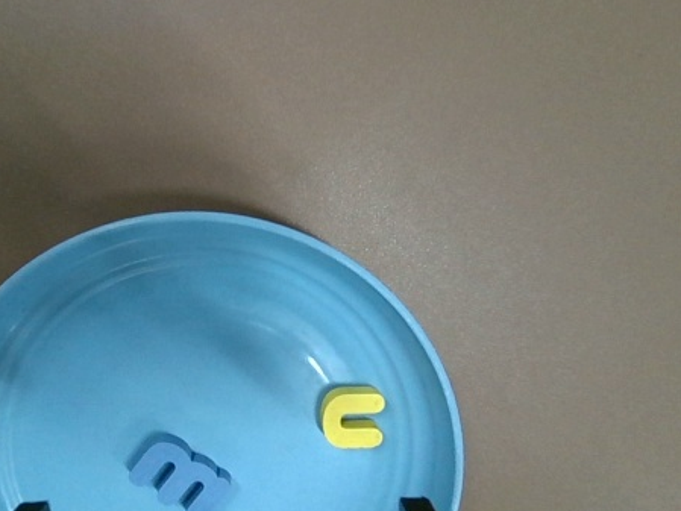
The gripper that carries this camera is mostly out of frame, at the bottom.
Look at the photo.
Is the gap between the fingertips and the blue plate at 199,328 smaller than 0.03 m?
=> No
